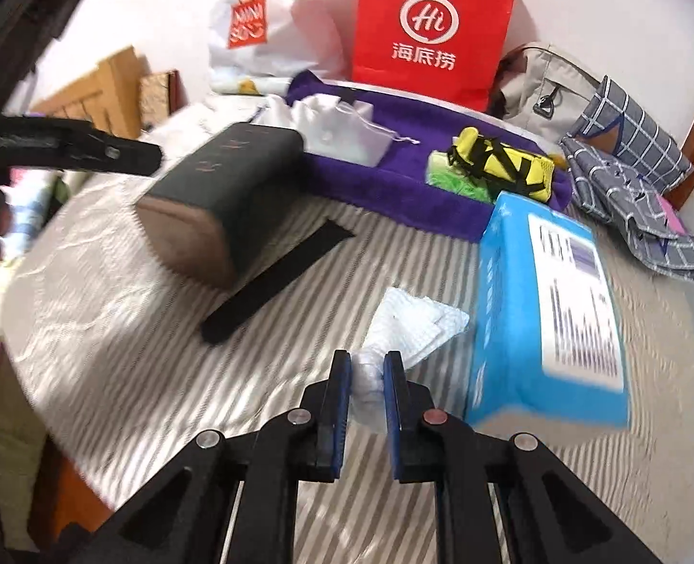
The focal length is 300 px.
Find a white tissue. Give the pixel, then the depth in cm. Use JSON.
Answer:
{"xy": [409, 322], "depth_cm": 14.8}

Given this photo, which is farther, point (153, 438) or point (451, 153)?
point (451, 153)

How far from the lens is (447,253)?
0.224 metres

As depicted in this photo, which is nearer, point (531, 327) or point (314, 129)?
point (531, 327)

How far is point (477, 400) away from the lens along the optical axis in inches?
5.08

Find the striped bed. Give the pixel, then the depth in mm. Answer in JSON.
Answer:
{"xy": [120, 322], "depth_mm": 174}

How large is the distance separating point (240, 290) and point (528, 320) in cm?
17.6

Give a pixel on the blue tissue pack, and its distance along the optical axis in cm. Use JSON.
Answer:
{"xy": [548, 313], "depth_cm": 12.3}

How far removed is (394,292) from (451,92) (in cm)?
38.7

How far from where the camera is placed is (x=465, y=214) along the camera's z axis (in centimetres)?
21.5

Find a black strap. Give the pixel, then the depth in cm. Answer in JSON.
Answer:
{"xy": [275, 279], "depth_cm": 20.1}

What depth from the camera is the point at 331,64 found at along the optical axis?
0.402 m

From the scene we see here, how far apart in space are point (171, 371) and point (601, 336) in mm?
255

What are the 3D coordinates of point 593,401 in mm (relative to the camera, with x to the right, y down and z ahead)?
(115, 57, 94)

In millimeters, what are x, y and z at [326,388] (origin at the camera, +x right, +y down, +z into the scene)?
(-7, 34, 91)

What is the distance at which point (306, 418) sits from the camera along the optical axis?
75 millimetres

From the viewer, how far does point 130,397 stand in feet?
0.471

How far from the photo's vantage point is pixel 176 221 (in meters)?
0.150

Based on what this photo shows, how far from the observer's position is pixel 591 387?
98mm

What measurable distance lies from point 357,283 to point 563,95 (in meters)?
0.428
